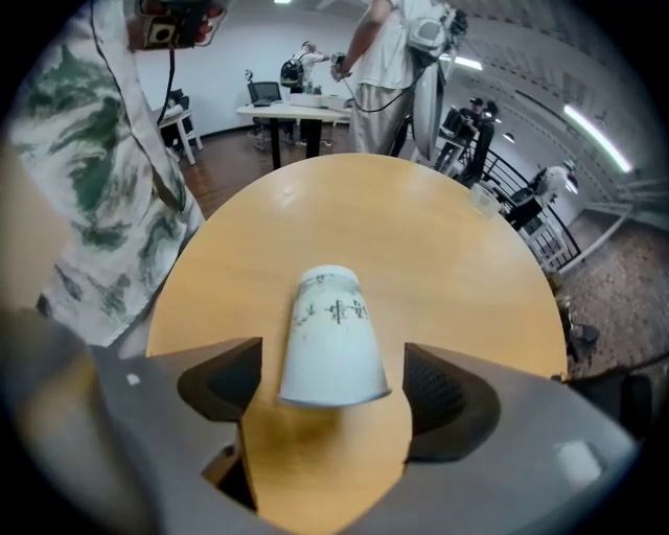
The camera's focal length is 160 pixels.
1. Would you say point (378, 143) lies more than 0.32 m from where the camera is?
Yes.
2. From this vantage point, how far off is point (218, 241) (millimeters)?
Roughly 163 mm.
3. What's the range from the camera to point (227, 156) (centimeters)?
Roughly 182.0 cm.
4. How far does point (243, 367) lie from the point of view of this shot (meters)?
Roughly 0.067 m.
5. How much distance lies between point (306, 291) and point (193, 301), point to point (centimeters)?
Roughly 11.7 cm.
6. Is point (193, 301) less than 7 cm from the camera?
No.
